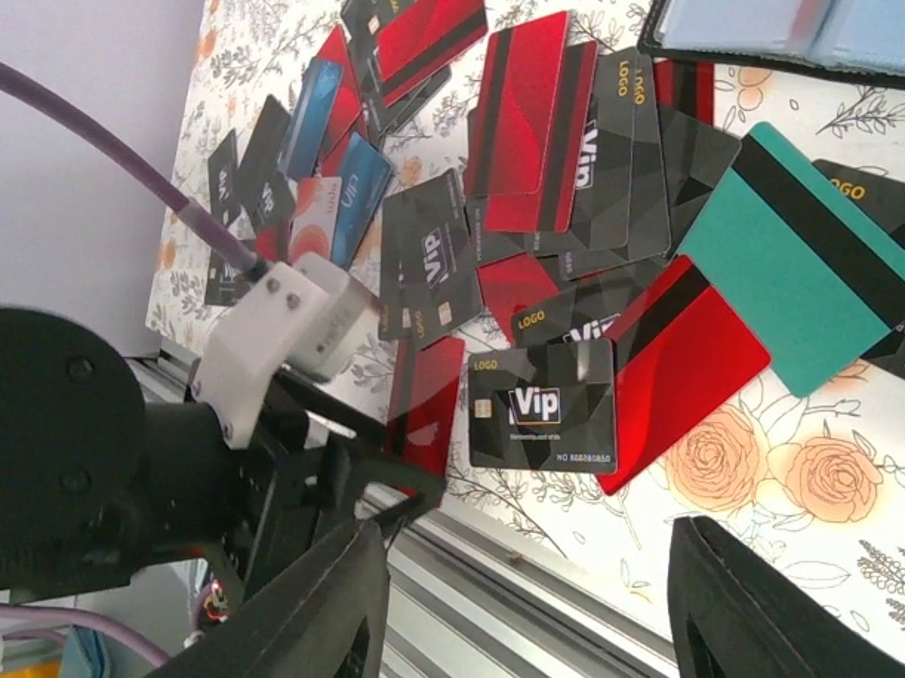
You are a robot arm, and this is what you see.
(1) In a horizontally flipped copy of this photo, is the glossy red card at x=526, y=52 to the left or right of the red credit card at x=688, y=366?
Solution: Right.
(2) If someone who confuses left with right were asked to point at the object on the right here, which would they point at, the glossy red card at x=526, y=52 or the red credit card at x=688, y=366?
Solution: The glossy red card.
